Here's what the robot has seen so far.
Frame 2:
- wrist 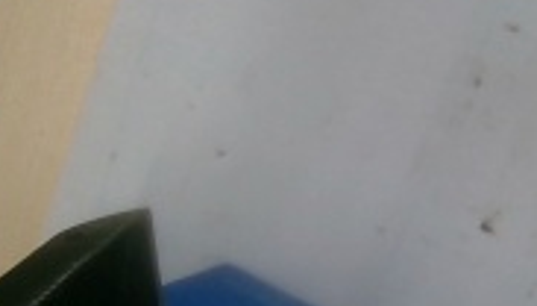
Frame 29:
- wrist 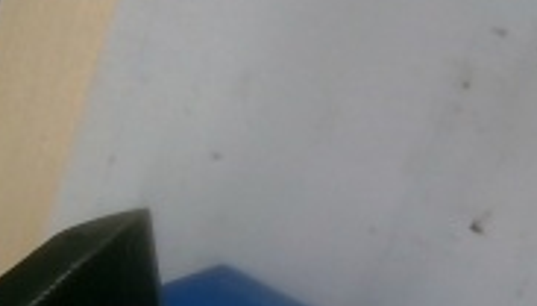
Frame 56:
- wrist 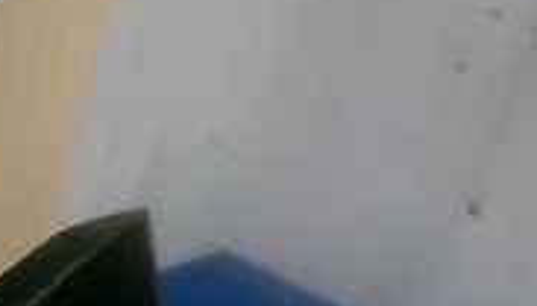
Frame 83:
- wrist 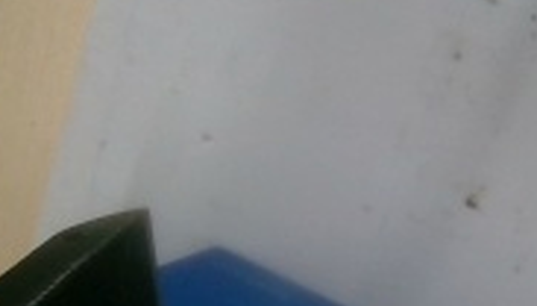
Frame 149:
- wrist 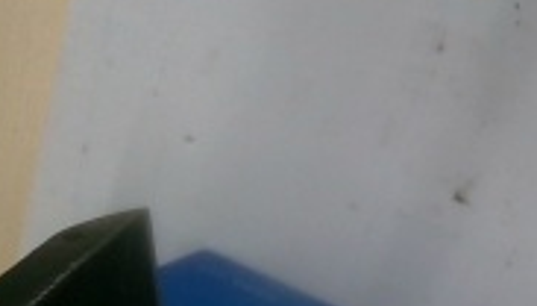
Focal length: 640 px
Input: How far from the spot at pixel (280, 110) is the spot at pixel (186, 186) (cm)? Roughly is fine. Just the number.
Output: 7
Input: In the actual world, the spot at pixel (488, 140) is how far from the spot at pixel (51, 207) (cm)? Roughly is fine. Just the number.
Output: 26
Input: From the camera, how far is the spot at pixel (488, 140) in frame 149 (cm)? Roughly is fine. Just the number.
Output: 31
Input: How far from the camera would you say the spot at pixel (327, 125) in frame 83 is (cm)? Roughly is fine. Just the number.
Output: 35
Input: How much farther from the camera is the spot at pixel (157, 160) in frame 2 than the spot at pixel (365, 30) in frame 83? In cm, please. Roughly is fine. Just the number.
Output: 5
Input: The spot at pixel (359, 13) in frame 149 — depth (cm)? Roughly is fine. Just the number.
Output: 33
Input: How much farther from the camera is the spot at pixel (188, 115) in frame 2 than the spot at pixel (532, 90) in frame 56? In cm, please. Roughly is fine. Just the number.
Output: 7
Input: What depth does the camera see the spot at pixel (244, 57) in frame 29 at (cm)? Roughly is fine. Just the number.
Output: 37
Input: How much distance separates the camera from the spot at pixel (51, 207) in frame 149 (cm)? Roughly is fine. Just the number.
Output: 42
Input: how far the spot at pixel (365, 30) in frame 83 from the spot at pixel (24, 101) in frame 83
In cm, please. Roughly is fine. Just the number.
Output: 23
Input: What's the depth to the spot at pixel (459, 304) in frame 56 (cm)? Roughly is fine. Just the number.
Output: 33
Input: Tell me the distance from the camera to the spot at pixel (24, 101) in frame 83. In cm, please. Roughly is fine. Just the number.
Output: 44
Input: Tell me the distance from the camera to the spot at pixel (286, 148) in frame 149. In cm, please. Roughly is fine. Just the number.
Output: 35
